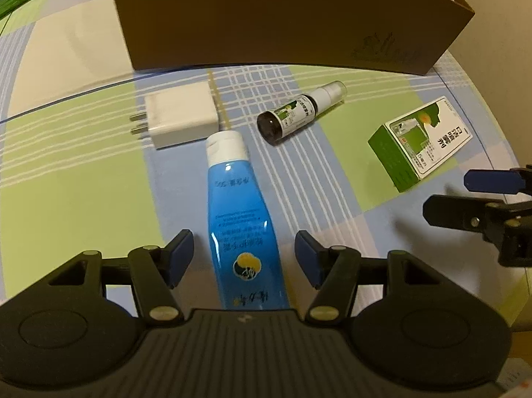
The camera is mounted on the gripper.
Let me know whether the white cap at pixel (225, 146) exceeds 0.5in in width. Yes
